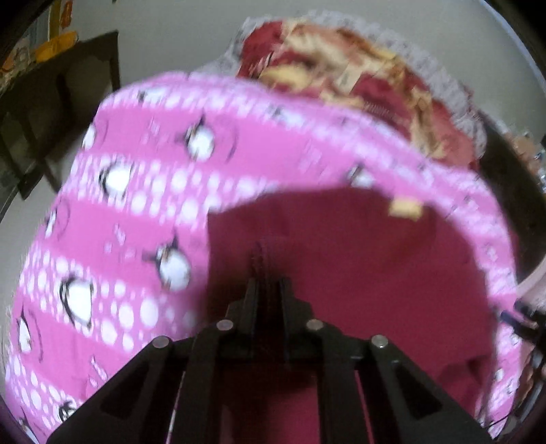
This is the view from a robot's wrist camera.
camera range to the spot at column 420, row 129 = 545 mm
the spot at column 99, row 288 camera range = 144 mm
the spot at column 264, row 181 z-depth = 210 mm
